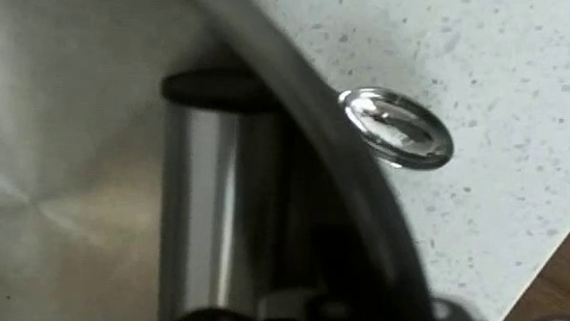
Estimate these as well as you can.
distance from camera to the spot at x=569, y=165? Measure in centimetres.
30.4
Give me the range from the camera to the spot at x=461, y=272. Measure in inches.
12.3
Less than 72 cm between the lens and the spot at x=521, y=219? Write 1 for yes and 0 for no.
1
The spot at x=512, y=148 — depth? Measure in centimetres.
31.0
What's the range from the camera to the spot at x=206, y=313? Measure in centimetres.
12.0
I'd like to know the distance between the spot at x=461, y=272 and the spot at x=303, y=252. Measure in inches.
6.5
